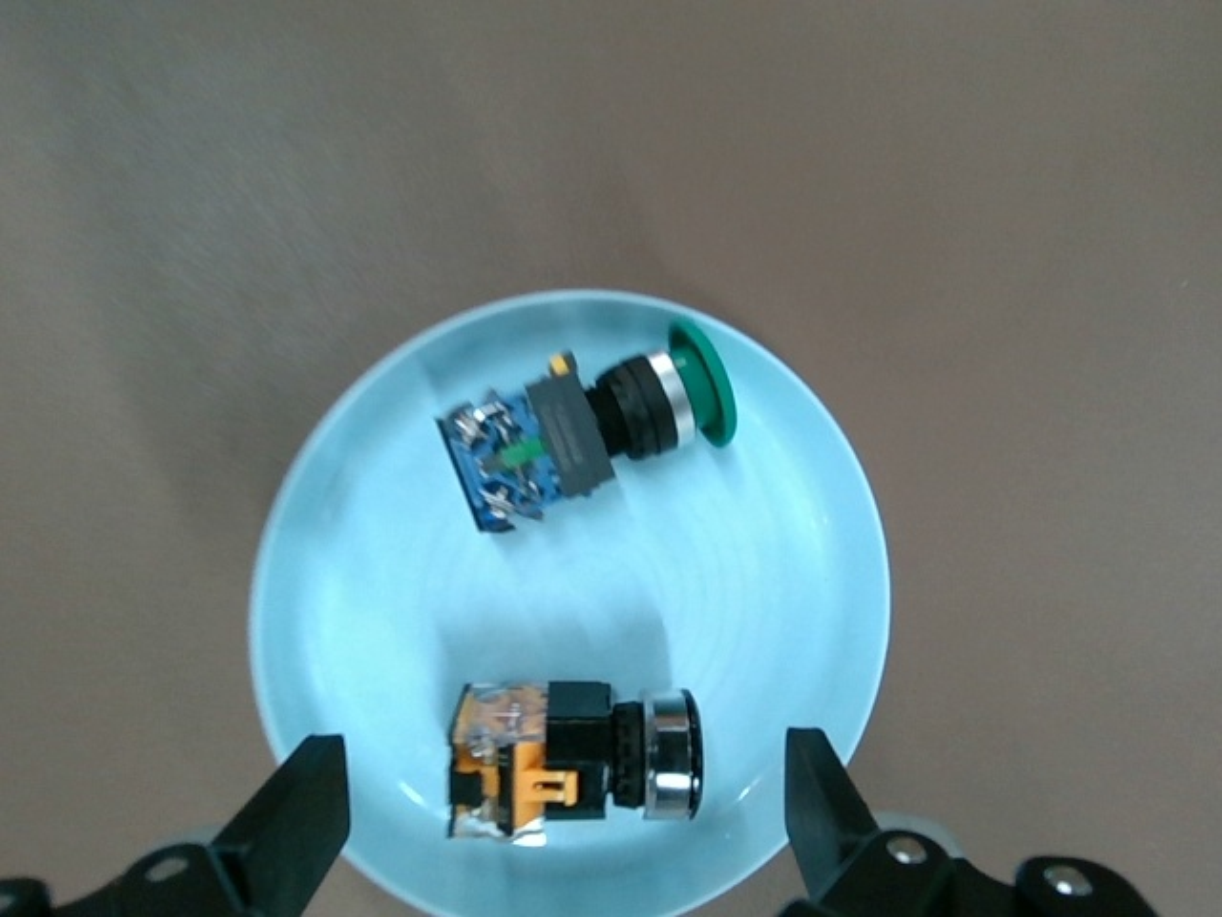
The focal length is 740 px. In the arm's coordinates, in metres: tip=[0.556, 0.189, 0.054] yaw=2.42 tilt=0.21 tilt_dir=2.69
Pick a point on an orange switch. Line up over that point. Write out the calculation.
Orange switch: pixel (569, 759)
Spot straight below the gripper: (546, 679)
Error right in the image: about 0.003 m
Error up in the image: about -0.014 m
Image right, in the arm's axes = (cos(yaw), sin(yaw)) = (cos(2.42), sin(2.42)) = (-0.751, 0.661)
Image up, in the arm's axes = (-sin(yaw), cos(yaw)) = (-0.661, -0.751)
Move = error right * image right + error up * image up = 0.003 * (-0.751, 0.661) + (-0.014) * (-0.661, -0.751) = (0.007, 0.012) m
Goal = tip + move = (0.556, 0.189) + (0.007, 0.012) = (0.563, 0.201) m
Distance to move = sqrt(0.007^2 + 0.012^2) = 0.014 m
Lined up already (within 0.02 m)? 0.014 < 0.02, so yes
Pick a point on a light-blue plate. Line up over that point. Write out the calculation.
Light-blue plate: pixel (802, 572)
Spot straight below the gripper: (546, 679)
Error right in the image: about 0.085 m
Error up in the image: about 0.024 m
Image right, in the arm's axes = (cos(yaw), sin(yaw)) = (cos(2.42), sin(2.42)) = (-0.751, 0.661)
Image up, in the arm's axes = (-sin(yaw), cos(yaw)) = (-0.661, -0.751)
Move = error right * image right + error up * image up = 0.085 * (-0.751, 0.661) + 0.024 * (-0.661, -0.751) = (-0.080, 0.038) m
Goal = tip + move = (0.556, 0.189) + (-0.080, 0.038) = (0.476, 0.227) m
Distance to move = sqrt((-0.080)^2 + 0.038^2) = 0.089 m
Lined up already (within 0.02 m)? 0.089 >= 0.02, so no
